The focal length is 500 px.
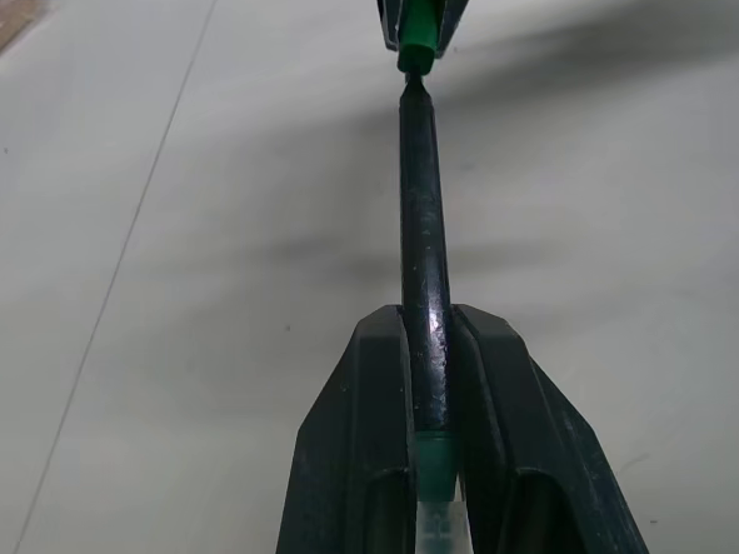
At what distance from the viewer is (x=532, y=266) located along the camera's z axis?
0.640 feet

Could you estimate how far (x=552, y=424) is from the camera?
6.3cm

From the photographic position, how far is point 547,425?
6.3 centimetres

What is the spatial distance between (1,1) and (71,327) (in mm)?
378

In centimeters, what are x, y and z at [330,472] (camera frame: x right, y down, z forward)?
(-0.5, 2.4, 6.0)

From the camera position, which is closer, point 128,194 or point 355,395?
point 355,395

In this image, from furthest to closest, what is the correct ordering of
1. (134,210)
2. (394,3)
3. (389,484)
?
(134,210), (394,3), (389,484)

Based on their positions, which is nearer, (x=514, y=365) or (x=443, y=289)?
(x=514, y=365)

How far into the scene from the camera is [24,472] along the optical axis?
0.708 feet

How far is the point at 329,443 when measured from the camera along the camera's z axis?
64 mm

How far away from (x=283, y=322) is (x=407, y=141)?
0.123 meters

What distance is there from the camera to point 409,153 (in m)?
0.110

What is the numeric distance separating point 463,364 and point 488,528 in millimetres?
24

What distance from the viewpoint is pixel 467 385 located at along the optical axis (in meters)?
0.077

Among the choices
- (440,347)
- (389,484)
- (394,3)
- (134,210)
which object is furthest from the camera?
(134,210)

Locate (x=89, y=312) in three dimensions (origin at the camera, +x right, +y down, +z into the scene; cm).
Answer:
(-14.5, 1.8, 25.6)

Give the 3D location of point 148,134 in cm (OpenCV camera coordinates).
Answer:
(-14.7, -9.5, 33.0)

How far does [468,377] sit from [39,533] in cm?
21.1

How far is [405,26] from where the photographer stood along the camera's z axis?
0.388 ft

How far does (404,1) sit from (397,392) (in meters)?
0.096

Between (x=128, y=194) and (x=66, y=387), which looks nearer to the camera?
(x=66, y=387)

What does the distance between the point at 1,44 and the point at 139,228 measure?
12.84 inches

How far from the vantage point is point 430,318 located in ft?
0.302
